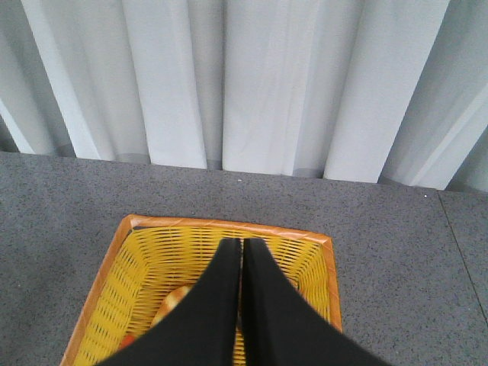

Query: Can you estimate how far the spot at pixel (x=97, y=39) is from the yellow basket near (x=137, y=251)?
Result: 30.0 centimeters
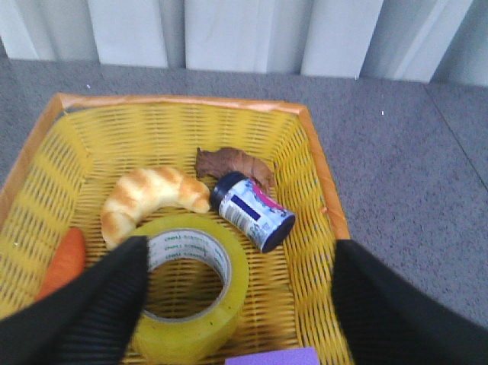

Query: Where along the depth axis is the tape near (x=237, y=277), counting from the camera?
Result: 29.8 centimeters
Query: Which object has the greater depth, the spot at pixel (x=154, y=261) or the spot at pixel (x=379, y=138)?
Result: the spot at pixel (x=379, y=138)
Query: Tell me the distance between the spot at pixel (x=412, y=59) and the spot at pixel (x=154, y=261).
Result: 49.3 centimeters
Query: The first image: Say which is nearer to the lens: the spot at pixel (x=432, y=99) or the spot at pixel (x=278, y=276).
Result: the spot at pixel (x=278, y=276)
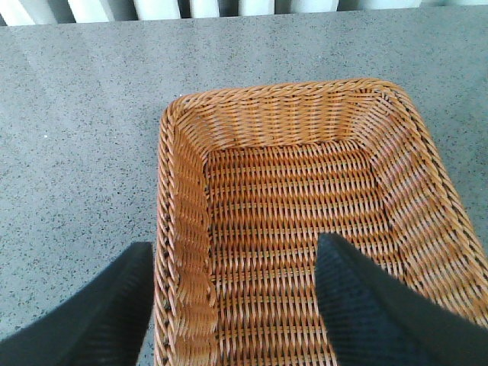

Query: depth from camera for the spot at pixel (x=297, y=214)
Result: 36.3 centimeters
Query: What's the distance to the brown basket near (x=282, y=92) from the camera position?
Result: 37.5 centimeters
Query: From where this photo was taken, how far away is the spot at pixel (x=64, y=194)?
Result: 38.7 centimeters
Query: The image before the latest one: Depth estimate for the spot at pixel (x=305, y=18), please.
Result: 56.0 centimeters
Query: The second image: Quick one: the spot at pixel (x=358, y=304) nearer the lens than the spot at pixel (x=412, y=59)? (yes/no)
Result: yes
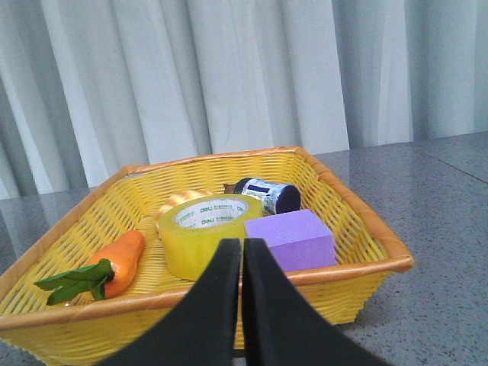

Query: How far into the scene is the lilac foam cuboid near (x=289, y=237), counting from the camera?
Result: 29.4 centimeters
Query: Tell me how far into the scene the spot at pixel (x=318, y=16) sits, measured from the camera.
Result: 68.5 centimeters
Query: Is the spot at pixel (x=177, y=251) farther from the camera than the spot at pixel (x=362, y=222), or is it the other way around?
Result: the spot at pixel (x=177, y=251)
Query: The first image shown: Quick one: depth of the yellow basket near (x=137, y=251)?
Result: 50.3 centimeters
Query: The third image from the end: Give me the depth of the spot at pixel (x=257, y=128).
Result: 44.7 centimeters
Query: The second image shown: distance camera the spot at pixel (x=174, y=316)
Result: 32.5 centimeters
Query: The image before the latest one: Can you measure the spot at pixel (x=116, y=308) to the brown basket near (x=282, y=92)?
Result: 31.7 centimeters
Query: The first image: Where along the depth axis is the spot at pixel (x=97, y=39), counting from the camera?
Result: 52.9 centimeters
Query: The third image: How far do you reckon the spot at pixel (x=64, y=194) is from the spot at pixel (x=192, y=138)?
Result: 14.4 centimeters
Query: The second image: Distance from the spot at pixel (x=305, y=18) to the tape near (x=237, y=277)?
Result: 41.9 centimeters
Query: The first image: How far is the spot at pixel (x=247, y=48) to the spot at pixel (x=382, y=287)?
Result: 37.7 centimeters
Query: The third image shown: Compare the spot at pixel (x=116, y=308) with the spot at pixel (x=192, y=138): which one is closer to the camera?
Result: the spot at pixel (x=116, y=308)
